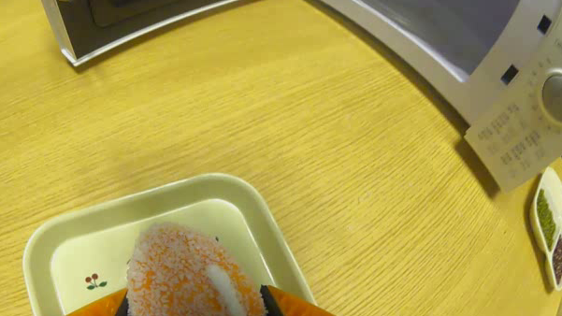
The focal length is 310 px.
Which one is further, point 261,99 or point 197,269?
point 261,99

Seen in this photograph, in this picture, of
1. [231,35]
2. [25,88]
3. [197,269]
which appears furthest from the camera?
[231,35]

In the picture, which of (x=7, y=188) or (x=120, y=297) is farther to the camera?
(x=7, y=188)

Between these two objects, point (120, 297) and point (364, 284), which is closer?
point (120, 297)

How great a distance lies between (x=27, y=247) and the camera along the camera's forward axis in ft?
0.375

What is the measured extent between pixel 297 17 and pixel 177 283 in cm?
35.6

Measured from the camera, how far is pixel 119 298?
11.0cm

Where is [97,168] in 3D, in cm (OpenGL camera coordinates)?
(-11.9, -0.7, -17.0)

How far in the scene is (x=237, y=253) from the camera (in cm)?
16.9

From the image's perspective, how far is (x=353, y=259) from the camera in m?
0.183

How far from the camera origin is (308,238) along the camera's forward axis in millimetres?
183

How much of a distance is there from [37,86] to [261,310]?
265 mm

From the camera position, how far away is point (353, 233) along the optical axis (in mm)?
193

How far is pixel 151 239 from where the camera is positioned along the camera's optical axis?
0.120m

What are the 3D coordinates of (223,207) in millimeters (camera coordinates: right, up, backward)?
(-36, -35, -183)

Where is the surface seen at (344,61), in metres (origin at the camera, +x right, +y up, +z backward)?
(0.073, 0.115, -0.304)

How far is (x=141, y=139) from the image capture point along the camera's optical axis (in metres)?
0.191

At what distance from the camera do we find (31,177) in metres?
0.151

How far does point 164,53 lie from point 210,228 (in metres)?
0.186

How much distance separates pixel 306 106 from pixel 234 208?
0.384ft

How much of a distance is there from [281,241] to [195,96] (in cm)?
14.1

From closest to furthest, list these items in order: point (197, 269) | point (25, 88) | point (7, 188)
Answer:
point (197, 269)
point (7, 188)
point (25, 88)

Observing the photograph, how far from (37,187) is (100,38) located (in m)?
0.151
